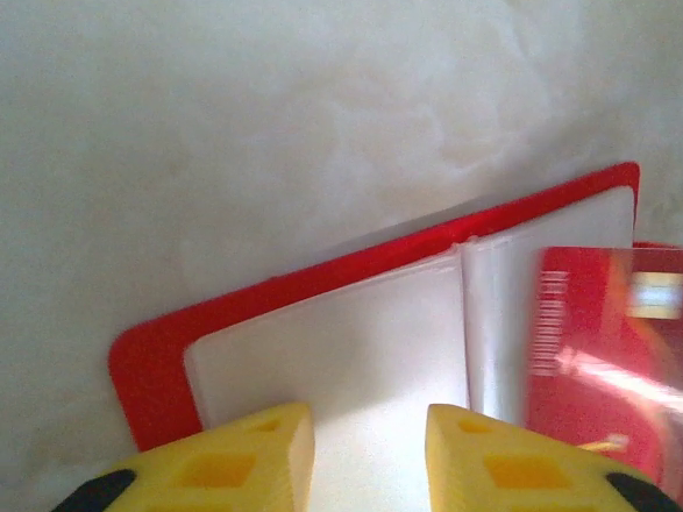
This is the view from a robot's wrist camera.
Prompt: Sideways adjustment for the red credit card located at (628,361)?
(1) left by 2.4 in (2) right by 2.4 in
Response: (2)

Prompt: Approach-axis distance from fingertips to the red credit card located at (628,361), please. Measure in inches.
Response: 0.6 in

